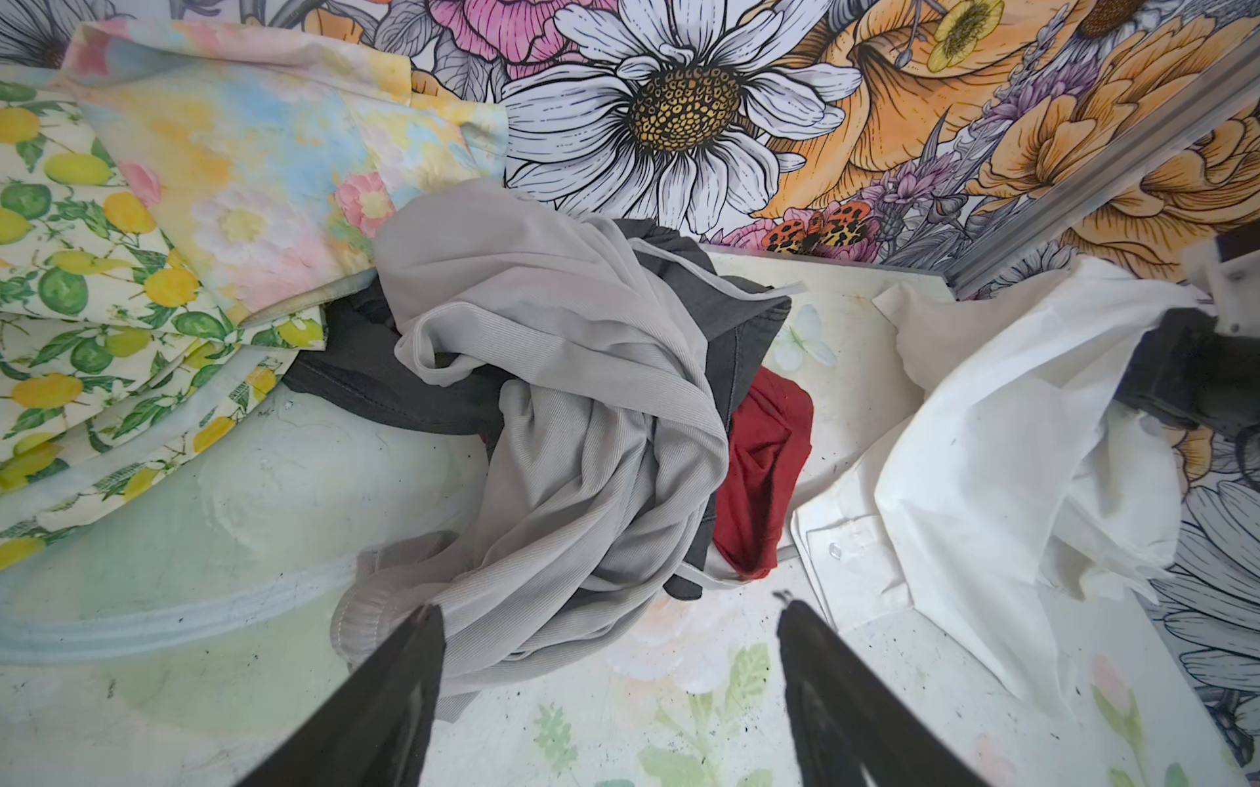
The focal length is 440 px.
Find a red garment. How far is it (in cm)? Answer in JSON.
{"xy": [772, 422], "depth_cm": 40.0}
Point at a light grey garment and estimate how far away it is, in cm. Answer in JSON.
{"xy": [522, 288], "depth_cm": 21.8}
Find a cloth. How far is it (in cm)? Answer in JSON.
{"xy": [277, 135], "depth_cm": 28.9}
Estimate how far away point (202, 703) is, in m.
0.23
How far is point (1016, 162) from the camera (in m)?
0.54
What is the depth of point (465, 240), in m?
0.26
